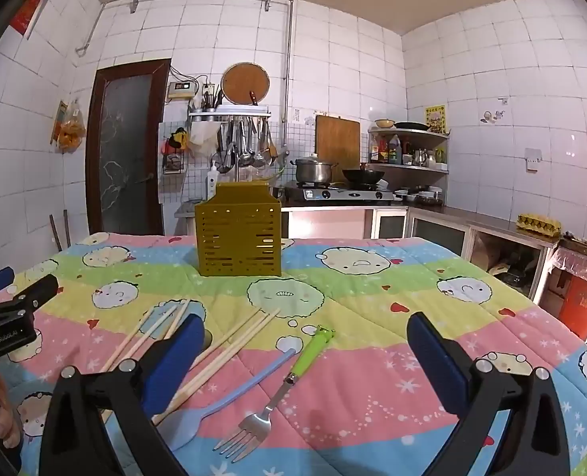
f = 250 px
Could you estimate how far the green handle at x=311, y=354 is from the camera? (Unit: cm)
22.6 cm.

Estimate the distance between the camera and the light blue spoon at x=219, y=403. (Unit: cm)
16.2 cm.

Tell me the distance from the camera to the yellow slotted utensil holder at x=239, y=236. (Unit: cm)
41.7 cm.

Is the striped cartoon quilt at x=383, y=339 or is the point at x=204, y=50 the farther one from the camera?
The point at x=204, y=50.

